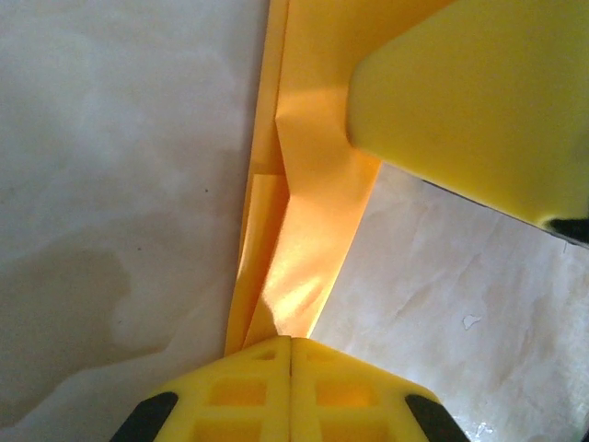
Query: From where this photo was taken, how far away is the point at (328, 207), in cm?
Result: Roughly 9.0cm.
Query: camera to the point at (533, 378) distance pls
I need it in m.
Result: Roughly 0.226m.
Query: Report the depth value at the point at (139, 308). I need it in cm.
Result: Roughly 7.2cm.
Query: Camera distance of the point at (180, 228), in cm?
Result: Roughly 7.5cm.
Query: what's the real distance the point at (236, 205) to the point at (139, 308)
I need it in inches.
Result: Roughly 1.2in.
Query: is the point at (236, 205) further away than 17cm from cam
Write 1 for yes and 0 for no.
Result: 0
